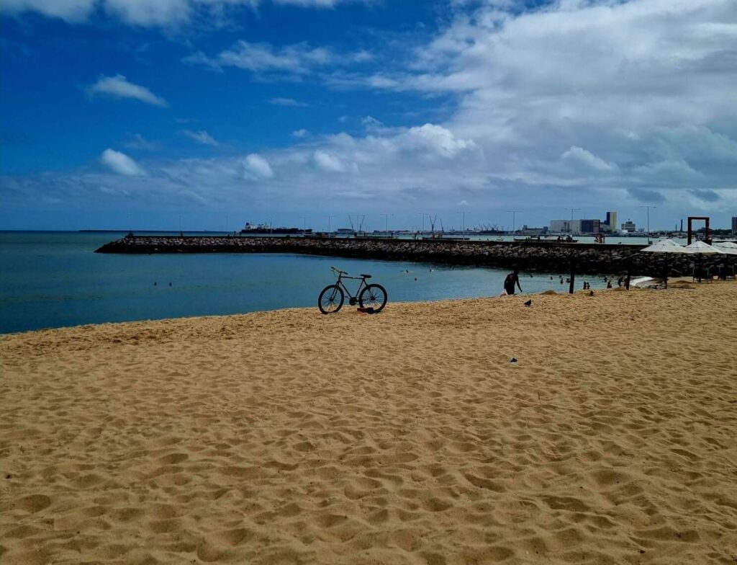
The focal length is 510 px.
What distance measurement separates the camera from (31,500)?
3.76 metres

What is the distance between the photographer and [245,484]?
3.96 meters

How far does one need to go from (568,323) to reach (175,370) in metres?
8.47

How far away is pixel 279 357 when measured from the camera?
8.38 m

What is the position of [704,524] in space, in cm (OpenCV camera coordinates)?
(219, 158, 331)

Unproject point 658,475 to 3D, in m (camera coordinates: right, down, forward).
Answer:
(2.30, 1.53, 4.02)

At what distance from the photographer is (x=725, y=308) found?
13109 mm

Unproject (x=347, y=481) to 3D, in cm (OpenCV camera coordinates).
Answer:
(-17, 157, 400)

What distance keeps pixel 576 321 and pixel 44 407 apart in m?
10.5

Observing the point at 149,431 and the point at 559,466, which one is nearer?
the point at 559,466

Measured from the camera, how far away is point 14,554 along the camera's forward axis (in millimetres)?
3098

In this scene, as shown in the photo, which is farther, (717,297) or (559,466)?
(717,297)

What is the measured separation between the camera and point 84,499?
148 inches

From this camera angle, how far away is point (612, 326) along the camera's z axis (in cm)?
1088

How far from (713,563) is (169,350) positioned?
27.0 feet

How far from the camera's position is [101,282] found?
1394 inches

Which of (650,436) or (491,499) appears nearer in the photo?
(491,499)

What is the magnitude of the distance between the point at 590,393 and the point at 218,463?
14.2 ft

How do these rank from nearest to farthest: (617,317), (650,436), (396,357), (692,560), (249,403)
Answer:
(692,560)
(650,436)
(249,403)
(396,357)
(617,317)

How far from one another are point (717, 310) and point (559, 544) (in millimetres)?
12406

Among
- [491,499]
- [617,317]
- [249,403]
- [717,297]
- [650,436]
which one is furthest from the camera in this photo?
[717,297]

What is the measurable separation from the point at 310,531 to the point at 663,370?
5.87 meters

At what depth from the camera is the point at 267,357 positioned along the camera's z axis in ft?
27.3
